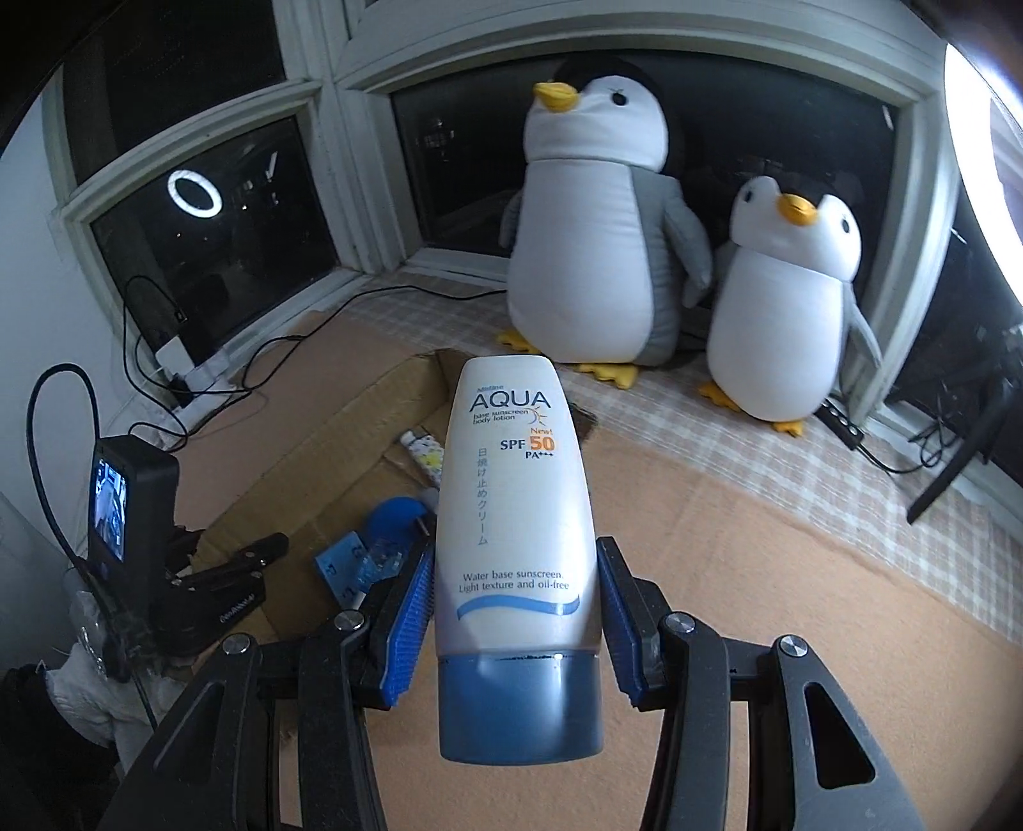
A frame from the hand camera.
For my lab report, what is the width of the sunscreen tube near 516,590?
~1.7 in

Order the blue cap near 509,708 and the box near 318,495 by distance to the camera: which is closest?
the blue cap

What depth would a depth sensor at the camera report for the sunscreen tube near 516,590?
~3.6 in

